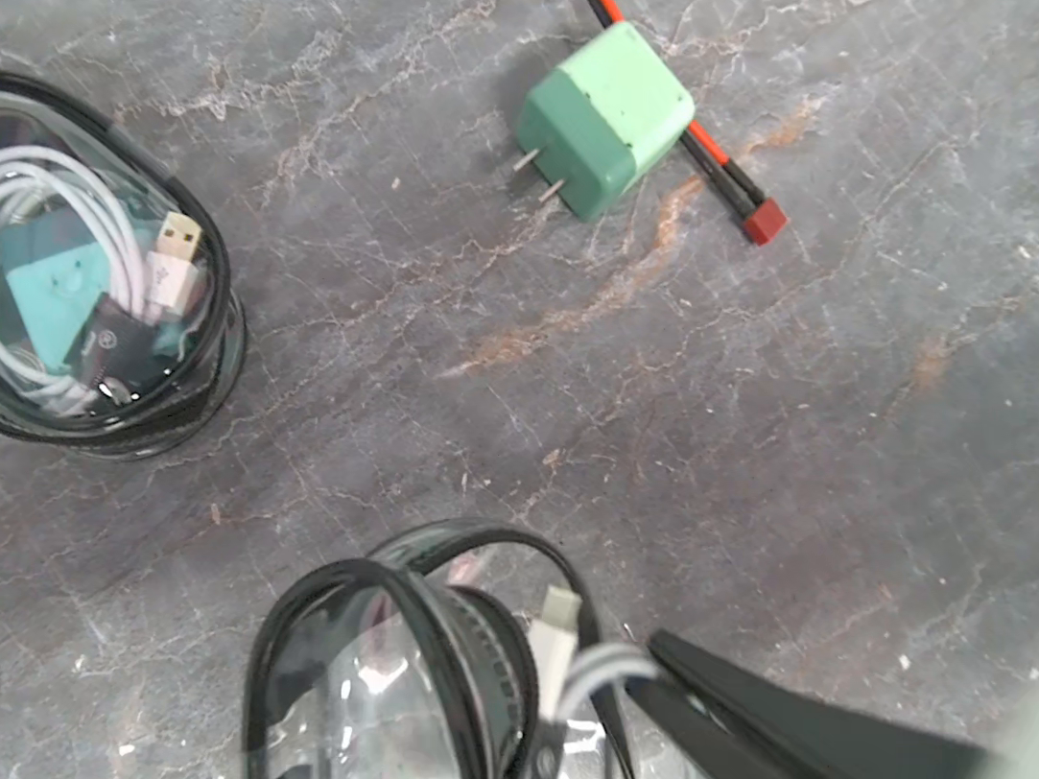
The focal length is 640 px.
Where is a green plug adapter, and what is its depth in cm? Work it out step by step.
Position in the image: (610, 110)
Endpoints: (553, 70), (644, 174)
Size in pixels = √((644 - 553)² + (174 - 70)²) = 138 px
Real size ≈ 4.3 cm
Depth = focal length · real size / size in pixels = 640 · 4.3 / 138 = 19.9 cm
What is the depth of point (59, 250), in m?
0.179
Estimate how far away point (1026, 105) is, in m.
0.267
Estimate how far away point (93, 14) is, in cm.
21.7
